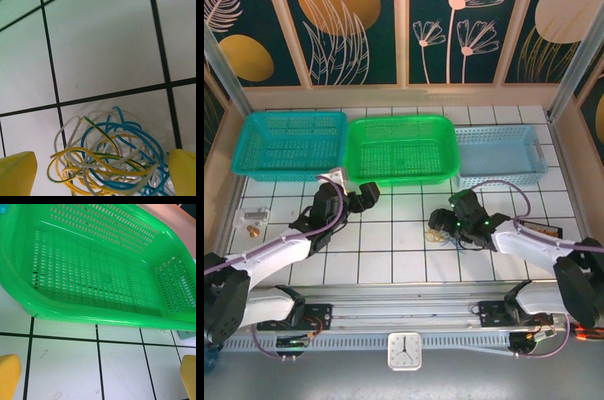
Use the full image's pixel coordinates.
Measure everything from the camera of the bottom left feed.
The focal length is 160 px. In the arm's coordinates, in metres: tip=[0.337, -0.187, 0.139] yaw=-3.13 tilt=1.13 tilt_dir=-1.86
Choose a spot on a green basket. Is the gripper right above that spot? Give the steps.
Green basket: pixel (102, 315)
Where the gripper would land: (38, 385)
Gap right in the picture ≈ 0.022 m
Gap up in the picture ≈ 0.051 m
Picture right, in the arm's axes = (cos(yaw), sin(yaw)) = (cos(-3.13), sin(-3.13)) = (-1.000, -0.012)
Picture up, in the arm's axes = (-sin(yaw), cos(yaw)) = (0.012, -1.000)
Move = gap right × picture right + gap up × picture up = 0.022 × (-1.000, -0.012) + 0.051 × (0.012, -1.000) = (-0.021, -0.051) m
Goal = tip + move = (0.337, -0.187) + (-0.021, -0.051) = (0.316, -0.238) m
Length of the move = √((-0.021)² + (-0.051)²) = 0.055 m
Lined up (within 0.02 m)? 0.055 ≥ 0.02, so no
